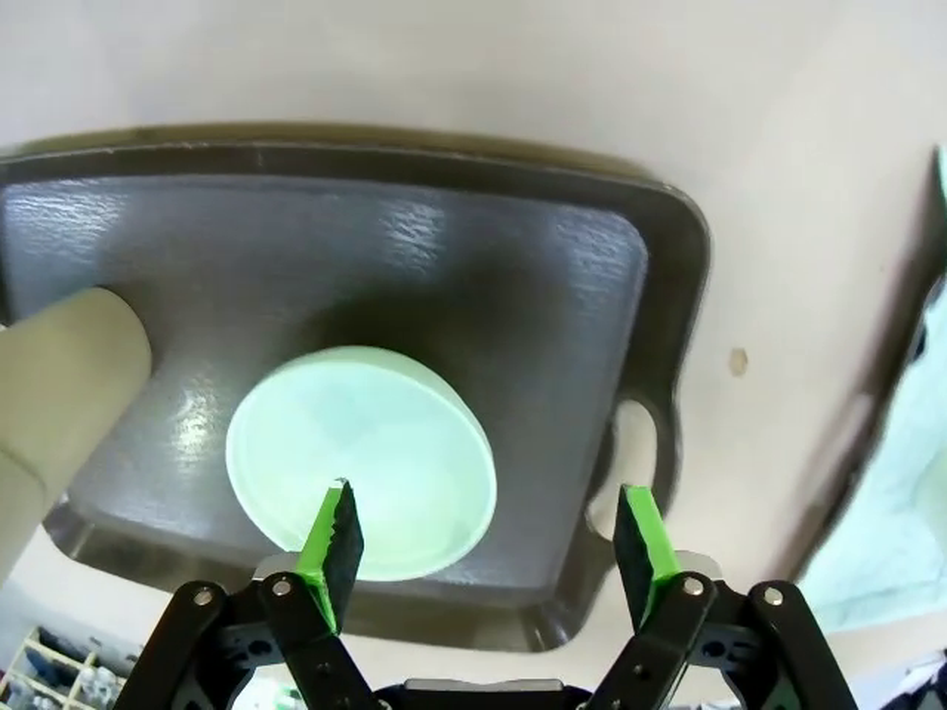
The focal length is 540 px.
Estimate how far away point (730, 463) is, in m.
0.28
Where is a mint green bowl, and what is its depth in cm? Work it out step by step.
Pixel: (361, 459)
Endpoints: (236, 411), (493, 510)
Size in the image = sqrt((493 - 236)^2 + (510 - 411)^2) = 275 px
True size ≈ 11.2 cm
Depth = focal length * true size / size in the image = 540 * 11.2 / 275 = 22.0 cm
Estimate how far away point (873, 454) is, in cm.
25.2
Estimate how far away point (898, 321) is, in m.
0.24
